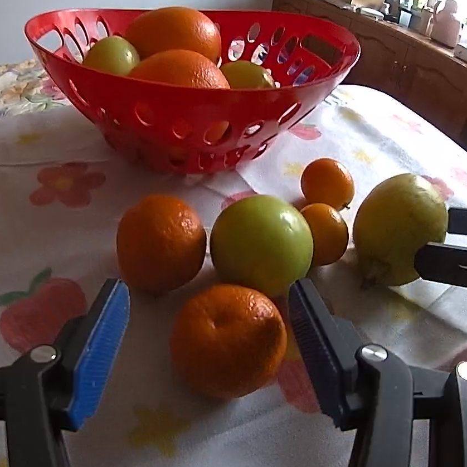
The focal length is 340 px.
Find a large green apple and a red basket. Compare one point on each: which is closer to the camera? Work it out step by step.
Large green apple: pixel (260, 240), depth ≈ 13.7 cm
Red basket: pixel (161, 126), depth ≈ 17.3 cm
Depths: 13.7 < 17.3
Closer: large green apple
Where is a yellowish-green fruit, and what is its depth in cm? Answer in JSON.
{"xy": [402, 214], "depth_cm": 15.3}
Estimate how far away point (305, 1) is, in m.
1.708
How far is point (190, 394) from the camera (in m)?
0.127
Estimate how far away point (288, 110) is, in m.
0.180
